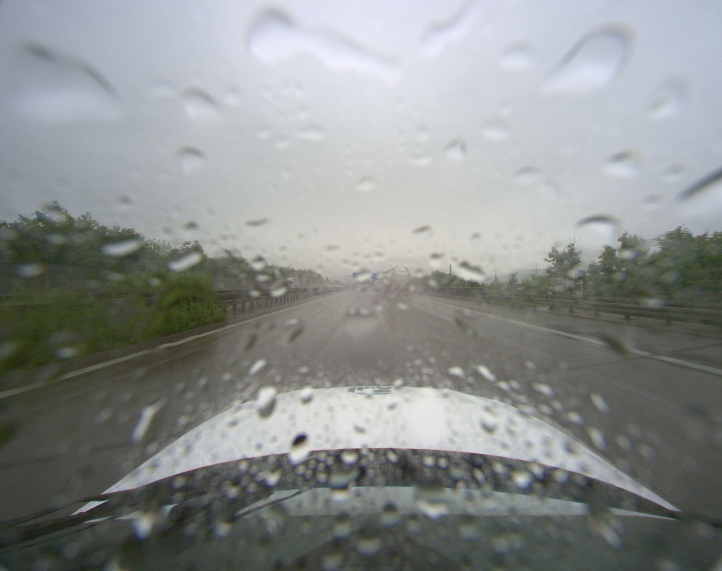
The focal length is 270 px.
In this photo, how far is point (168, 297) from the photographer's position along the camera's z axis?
33.1 feet

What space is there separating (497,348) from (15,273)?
34379 mm

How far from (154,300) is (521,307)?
18.0 meters

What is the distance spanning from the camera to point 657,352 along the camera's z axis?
5.69 metres

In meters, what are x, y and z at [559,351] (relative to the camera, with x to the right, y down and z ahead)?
(4.20, 1.45, 5.86)

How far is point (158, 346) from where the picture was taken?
709 centimetres

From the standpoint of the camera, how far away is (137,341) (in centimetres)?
750

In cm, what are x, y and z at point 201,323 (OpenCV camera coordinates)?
(-636, 151, 1045)

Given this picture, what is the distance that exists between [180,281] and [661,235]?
2399 centimetres

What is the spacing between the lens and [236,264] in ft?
202

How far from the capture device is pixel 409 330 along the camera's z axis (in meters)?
31.1

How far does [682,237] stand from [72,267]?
4578 centimetres

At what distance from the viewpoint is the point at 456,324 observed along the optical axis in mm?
10205

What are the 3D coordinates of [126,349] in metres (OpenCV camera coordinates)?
(-6.15, 1.66, 6.92)

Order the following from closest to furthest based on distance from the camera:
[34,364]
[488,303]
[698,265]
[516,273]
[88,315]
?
[34,364] < [88,315] < [698,265] < [488,303] < [516,273]

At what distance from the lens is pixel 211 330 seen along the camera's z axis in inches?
440

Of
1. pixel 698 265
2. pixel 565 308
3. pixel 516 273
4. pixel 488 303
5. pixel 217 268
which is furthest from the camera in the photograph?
pixel 217 268

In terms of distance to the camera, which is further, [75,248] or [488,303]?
[75,248]

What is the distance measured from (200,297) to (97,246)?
96.6 ft

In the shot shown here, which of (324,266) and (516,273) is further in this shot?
(324,266)

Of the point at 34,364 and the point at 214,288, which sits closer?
the point at 34,364

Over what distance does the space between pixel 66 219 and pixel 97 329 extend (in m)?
34.7

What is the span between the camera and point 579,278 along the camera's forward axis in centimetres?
2279
